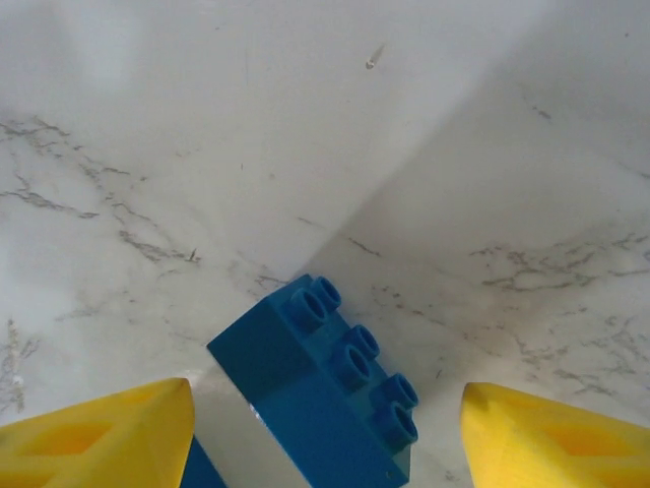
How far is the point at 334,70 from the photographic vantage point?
0.348 feet

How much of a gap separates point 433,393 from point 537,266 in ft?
0.14

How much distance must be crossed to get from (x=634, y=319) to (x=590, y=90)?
5.5 centimetres

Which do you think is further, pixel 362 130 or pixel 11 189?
pixel 11 189

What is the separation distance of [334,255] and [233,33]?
0.226ft

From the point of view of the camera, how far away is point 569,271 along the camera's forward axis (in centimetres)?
9.8

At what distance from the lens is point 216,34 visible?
4.44 inches

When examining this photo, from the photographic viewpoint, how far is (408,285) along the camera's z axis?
4.21 inches

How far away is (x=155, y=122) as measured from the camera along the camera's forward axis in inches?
4.73

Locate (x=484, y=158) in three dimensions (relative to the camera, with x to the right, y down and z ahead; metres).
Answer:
(0.040, -0.022, 0.100)

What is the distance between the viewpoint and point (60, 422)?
0.228ft

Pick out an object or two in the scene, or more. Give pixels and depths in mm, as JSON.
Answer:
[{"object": "blue lego", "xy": [325, 402], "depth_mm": 82}]

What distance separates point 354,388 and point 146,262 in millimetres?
79

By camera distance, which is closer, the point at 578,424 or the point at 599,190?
the point at 578,424

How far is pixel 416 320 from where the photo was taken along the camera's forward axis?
0.352ft

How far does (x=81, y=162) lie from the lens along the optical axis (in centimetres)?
12.8

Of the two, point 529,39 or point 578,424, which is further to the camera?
point 529,39

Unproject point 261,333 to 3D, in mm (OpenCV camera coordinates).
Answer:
(-13, 18, 84)
